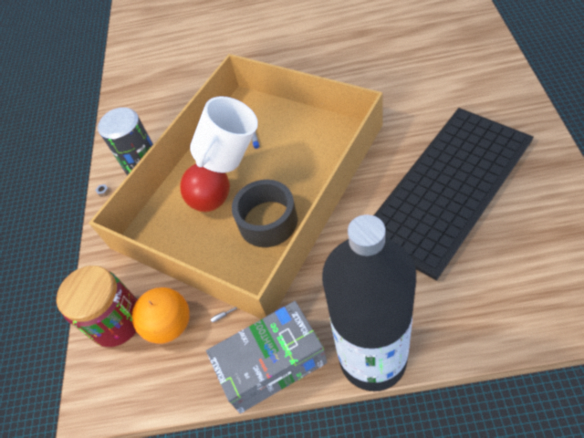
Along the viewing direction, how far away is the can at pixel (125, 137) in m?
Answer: 0.815m
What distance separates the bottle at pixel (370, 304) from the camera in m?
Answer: 0.459m
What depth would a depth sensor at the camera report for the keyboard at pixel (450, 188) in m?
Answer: 0.794m
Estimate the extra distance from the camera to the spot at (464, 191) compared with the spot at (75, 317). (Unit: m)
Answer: 0.123m
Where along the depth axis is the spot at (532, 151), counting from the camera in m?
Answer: 0.826m
